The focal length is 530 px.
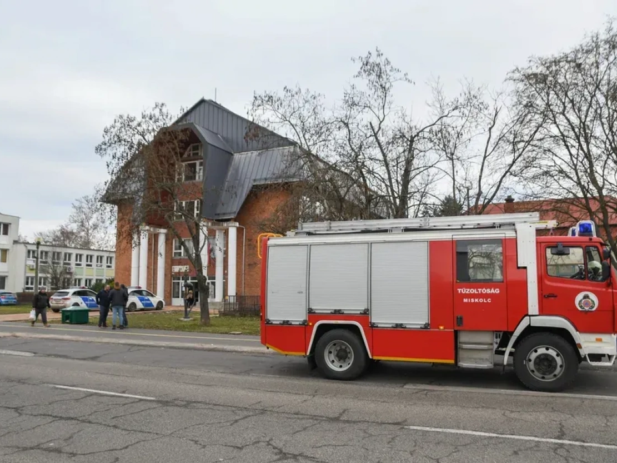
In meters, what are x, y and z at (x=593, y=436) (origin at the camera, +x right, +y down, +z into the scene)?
(3.19, 2.29, 6.02)

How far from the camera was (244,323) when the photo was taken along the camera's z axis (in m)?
23.6

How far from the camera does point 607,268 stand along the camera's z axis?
329 inches

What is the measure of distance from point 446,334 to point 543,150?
16.9 meters

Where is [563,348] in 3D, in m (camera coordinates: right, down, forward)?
(4.00, 1.83, 8.44)

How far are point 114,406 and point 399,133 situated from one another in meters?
17.1

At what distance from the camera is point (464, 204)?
2364 cm

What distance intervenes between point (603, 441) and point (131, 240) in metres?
21.4

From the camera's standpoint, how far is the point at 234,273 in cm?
3861

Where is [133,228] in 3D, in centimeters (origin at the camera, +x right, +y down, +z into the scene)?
(-767, -15, 2329)

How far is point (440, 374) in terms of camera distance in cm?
1035

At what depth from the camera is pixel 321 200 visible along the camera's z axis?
2187 cm

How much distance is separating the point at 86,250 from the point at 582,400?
248ft

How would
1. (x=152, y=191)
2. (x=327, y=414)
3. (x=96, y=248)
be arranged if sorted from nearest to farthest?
(x=327, y=414) → (x=152, y=191) → (x=96, y=248)

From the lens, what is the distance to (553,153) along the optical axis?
2326 cm

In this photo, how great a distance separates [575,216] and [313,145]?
51.0ft

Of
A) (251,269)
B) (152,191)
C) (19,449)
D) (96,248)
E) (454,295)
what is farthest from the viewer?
(96,248)

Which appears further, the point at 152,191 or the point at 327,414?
the point at 152,191

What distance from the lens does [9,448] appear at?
5562mm

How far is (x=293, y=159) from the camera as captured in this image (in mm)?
22493

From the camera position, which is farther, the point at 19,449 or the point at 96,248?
the point at 96,248

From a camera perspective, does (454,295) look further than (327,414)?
Yes

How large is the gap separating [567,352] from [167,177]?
60.2 feet
